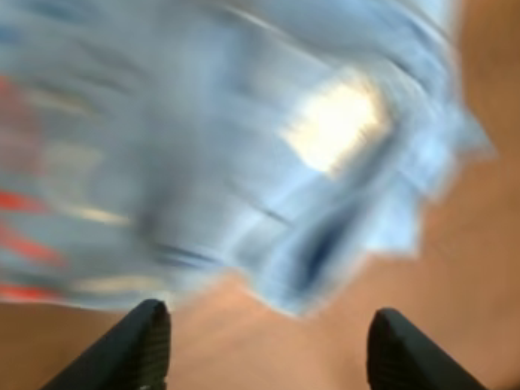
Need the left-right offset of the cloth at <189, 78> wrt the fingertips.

Roughly 4.0 cm to the left.

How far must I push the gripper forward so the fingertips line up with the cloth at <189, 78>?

It's 15.8 cm.

